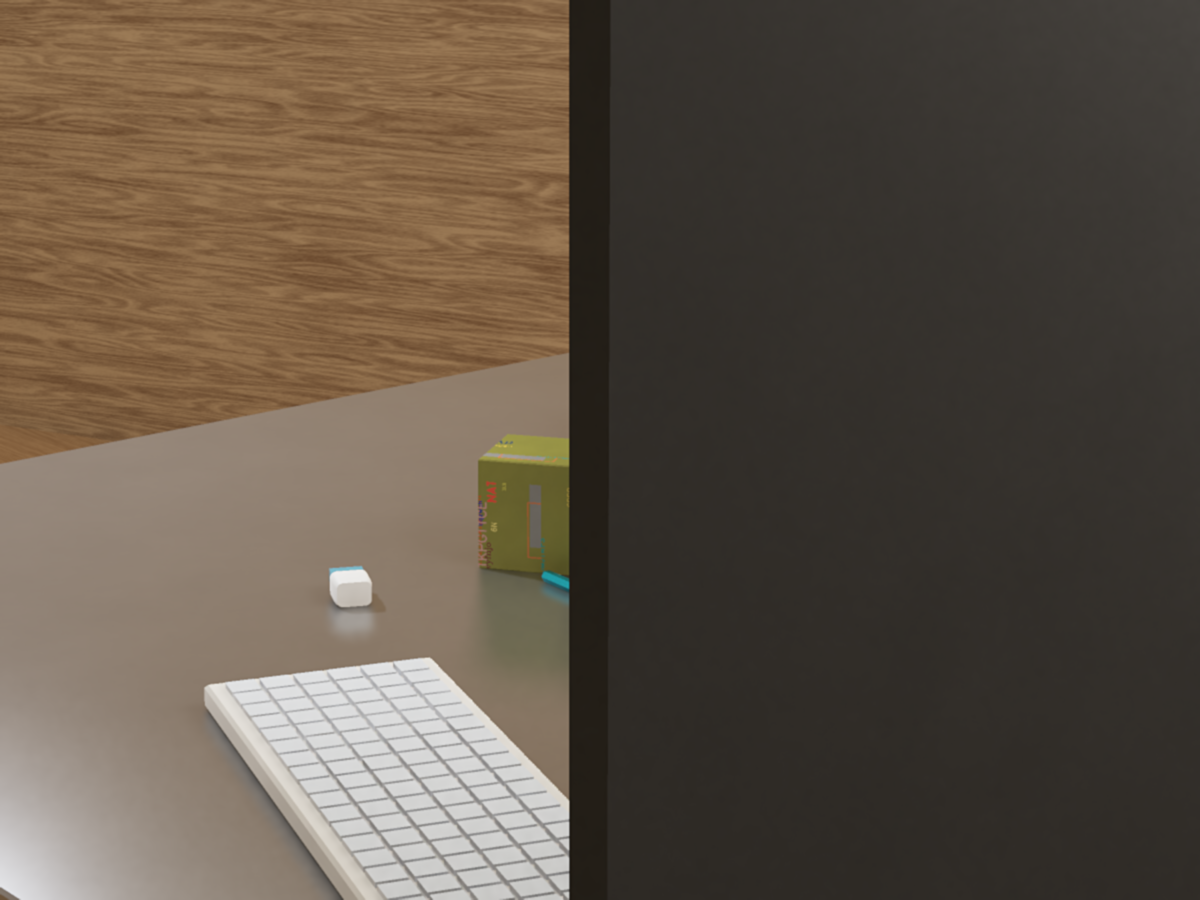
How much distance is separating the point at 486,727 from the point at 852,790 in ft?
1.589

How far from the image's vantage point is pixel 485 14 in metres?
4.607

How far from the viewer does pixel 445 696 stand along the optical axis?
1.547 m

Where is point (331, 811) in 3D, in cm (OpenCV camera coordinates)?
(-13.0, 17.4, 139.3)

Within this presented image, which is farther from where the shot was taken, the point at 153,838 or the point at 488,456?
the point at 488,456

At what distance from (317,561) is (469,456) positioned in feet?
0.863

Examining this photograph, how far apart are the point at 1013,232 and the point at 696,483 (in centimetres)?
16.6

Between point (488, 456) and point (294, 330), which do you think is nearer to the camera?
point (488, 456)

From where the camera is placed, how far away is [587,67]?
2.972 feet

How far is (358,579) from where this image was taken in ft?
5.718

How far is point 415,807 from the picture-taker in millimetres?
1398

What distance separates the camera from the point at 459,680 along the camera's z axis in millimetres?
1621

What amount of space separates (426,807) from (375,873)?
0.081m

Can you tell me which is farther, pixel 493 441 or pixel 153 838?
pixel 493 441

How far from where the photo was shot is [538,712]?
1572mm

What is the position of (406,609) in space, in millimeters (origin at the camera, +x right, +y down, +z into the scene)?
(-117, 96, 1741)

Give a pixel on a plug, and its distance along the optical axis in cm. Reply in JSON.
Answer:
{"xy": [350, 586], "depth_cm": 173.9}

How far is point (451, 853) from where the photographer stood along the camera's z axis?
4.414 ft
